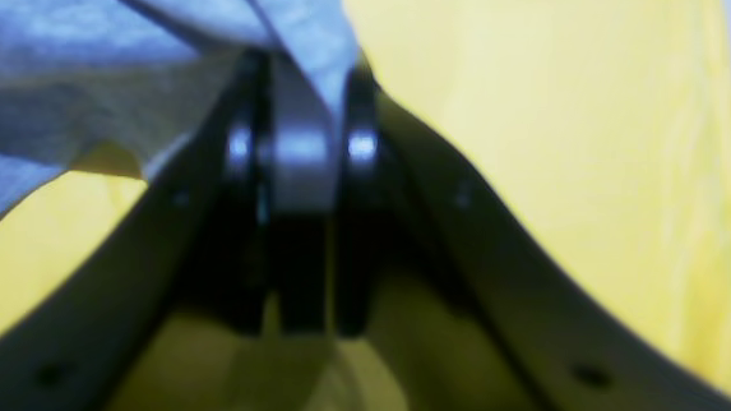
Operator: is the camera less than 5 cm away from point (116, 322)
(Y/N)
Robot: N.
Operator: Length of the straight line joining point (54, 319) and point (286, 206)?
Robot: 4.0 cm.
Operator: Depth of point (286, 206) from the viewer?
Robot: 9.8 cm.
